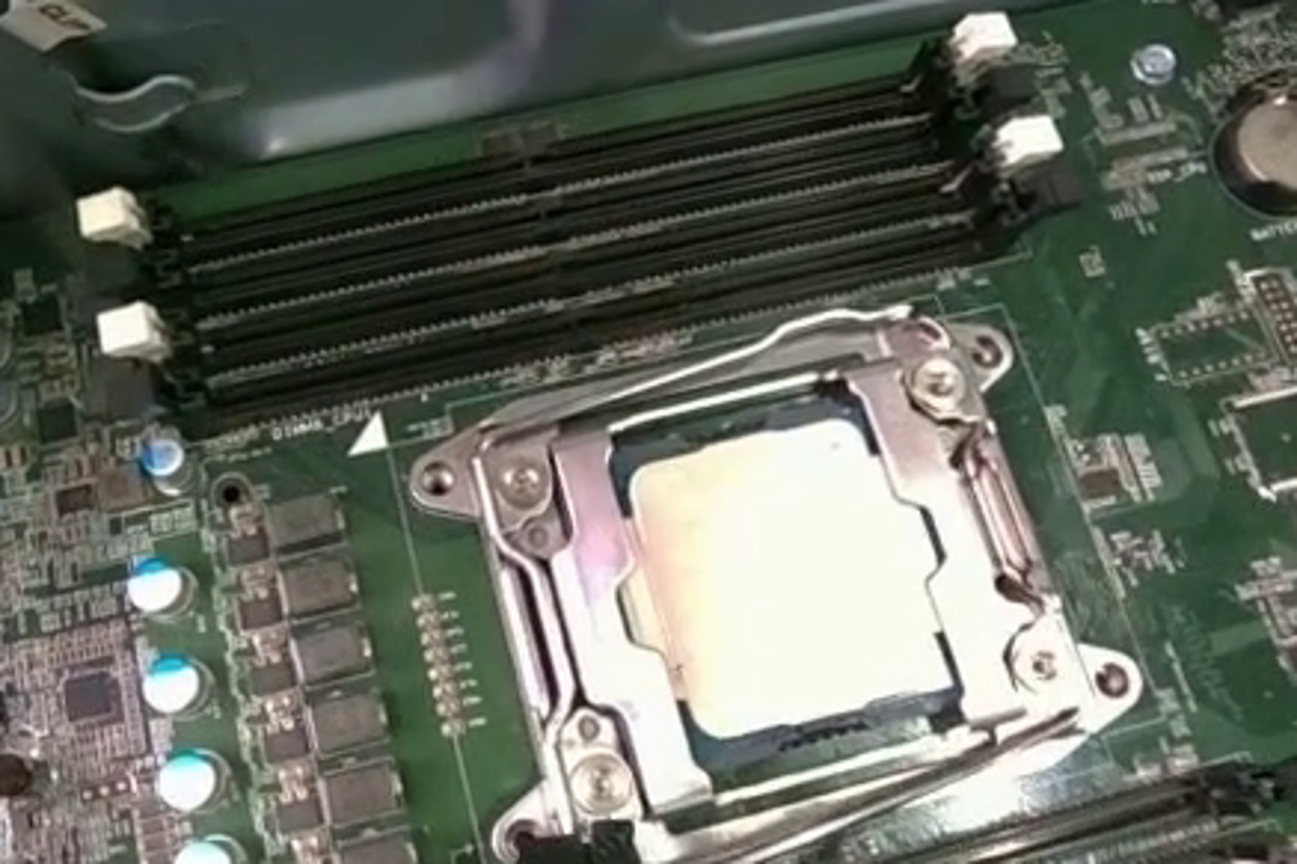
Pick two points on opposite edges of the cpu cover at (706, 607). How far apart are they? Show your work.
Actual size ≈ 8.4 cm
Opposite edges: (516, 671), (1023, 502)
Size in the image = sqrt((1023 - 516)^2 + (671 - 502)^2) = 534 px
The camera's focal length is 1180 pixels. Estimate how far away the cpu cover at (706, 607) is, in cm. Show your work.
Depth = focal length * actual size / size in the image = 1180 * 8.4 / 534 = 18.6 cm
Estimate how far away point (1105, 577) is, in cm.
18.7
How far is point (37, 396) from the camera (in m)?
0.19
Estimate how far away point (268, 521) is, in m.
0.18
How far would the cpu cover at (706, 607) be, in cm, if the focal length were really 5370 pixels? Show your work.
Depth = focal length * actual size / size in the image = 5370 * 8.4 / 534 = 84.5 cm
